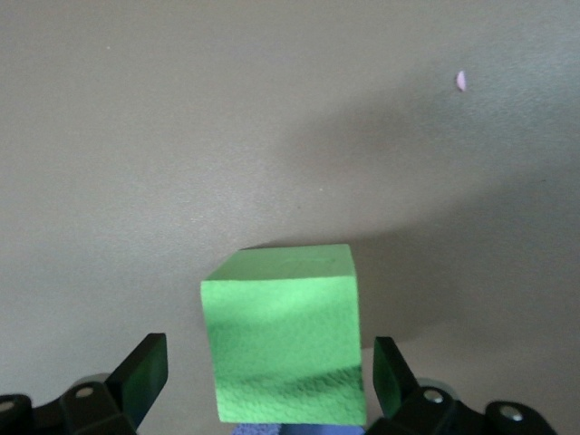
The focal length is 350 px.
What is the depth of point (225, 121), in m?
0.183
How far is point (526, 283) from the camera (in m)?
0.175
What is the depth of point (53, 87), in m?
0.192
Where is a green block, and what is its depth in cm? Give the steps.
Pixel: (281, 305)
Endpoints: (209, 344), (359, 333)
Size in pixels = √((359 - 209)² + (344 - 333)²) = 150 px
Real size ≈ 5.9 cm
Depth = focal length × real size / size in pixels = 350 × 5.9 / 150 = 13.8 cm
